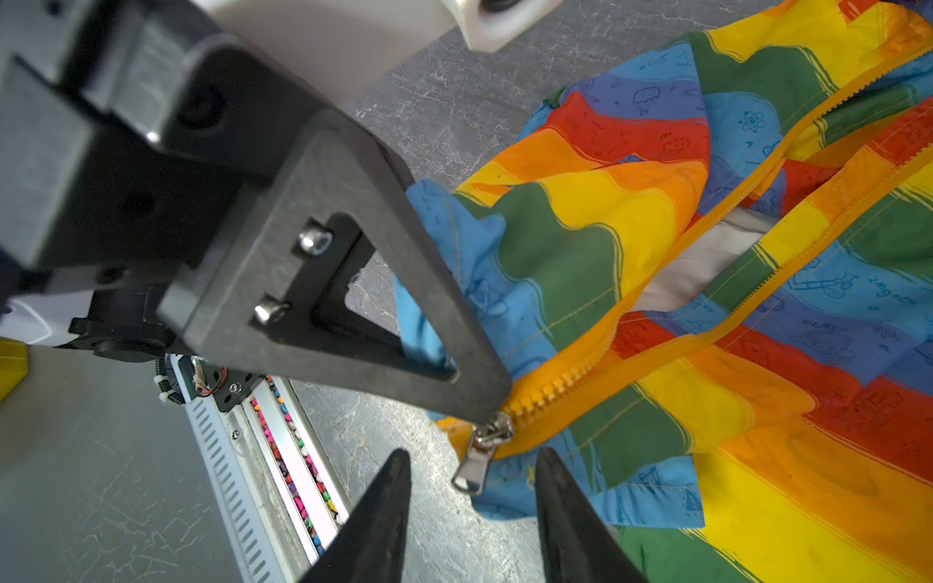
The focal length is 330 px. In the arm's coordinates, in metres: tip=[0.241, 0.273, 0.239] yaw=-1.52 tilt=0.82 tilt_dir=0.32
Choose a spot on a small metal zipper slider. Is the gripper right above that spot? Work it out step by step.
Small metal zipper slider: at (497, 434)
Going straight down, the gripper lands at: (467, 467)
Gap right in the picture ≈ 0.009 m
Gap up in the picture ≈ 0.009 m
Picture right, in the arm's axes = (cos(yaw), sin(yaw)) = (cos(-1.52), sin(-1.52)) = (0.051, -0.999)
Picture up, in the arm's axes = (-sin(yaw), cos(yaw)) = (0.999, 0.051)
Move = gap right × picture right + gap up × picture up = 0.009 × (0.051, -0.999) + 0.009 × (0.999, 0.051) = (0.009, -0.009) m
New position = tip + move = (0.241, 0.273) + (0.009, -0.009) = (0.250, 0.264) m
Length of the move = √(0.009² + (-0.009)²) = 0.013 m
Lined up (within 0.02 m)? 0.013 < 0.02, so yes
